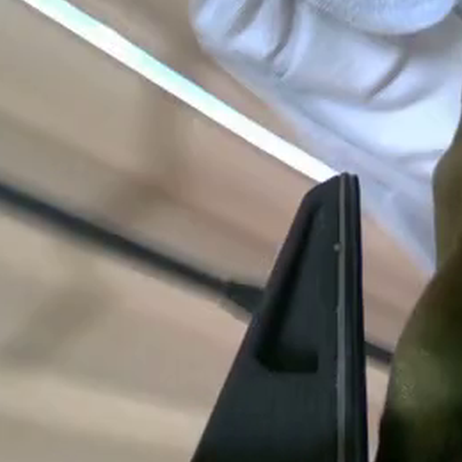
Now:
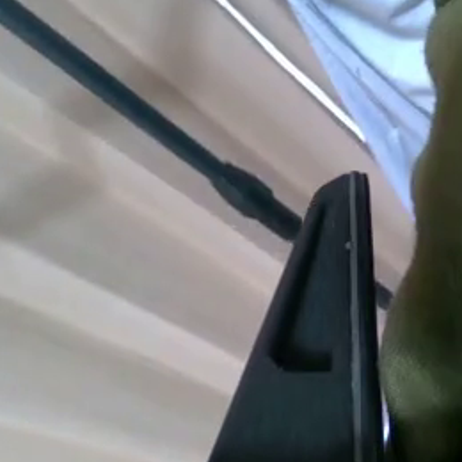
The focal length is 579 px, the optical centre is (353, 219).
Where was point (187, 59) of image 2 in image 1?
[175, 162]
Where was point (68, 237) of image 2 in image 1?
[89, 355]
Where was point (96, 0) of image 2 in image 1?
[78, 128]
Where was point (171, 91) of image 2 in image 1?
[165, 196]
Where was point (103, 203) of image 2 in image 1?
[118, 316]
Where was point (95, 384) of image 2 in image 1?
out of view
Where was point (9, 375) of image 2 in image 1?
out of view
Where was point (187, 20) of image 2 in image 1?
[169, 126]
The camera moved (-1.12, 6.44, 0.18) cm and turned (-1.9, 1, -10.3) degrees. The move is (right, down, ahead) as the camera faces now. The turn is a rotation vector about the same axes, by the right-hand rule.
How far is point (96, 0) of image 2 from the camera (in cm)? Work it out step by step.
Same point in image 1: (78, 128)
Lens distortion: small
With the camera's turn undone = (78, 128) rotated by (1.9, -1, 10.3) degrees = (86, 58)
Shift in y = 58 - 0 = 58 px
Pixels from centre = 58 - 219 = -161 px
Depth = (focal length × move down - pixels from centre × move ahead) / shift = (579 × 6.44 - (-161) × 0.18) / 58 = (3728.76 - (-28.98)) / 58 = 3757.74 / 58 = 64.8 cm
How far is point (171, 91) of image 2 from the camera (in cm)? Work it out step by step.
Same point in image 1: (165, 196)
Lens distortion: small
With the camera's turn undone = (165, 196) rotated by (1.9, -1, 10.3) degrees = (162, 142)
Shift in y = 142 - 91 = 51 px
Pixels from centre = 142 - 219 = -77 px
Depth = (focal length × move down - pixels from centre × move ahead) / shift = (579 × 6.44 - (-77) × 0.18) / 51 = (3728.76 - (-13.86)) / 51 = 3742.62 / 51 = 73.4 cm
